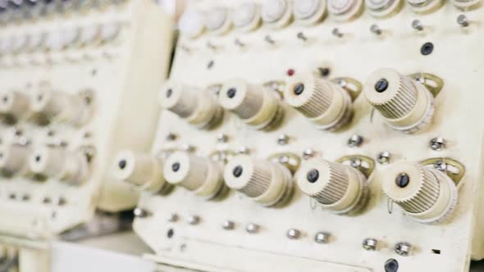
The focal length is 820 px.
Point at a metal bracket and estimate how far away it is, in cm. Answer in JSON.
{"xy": [447, 167], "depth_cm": 30.1}
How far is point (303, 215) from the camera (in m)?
0.333
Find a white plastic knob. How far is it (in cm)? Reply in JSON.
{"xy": [421, 192], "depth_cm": 28.4}
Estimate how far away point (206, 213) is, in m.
0.363
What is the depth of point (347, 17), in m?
0.353
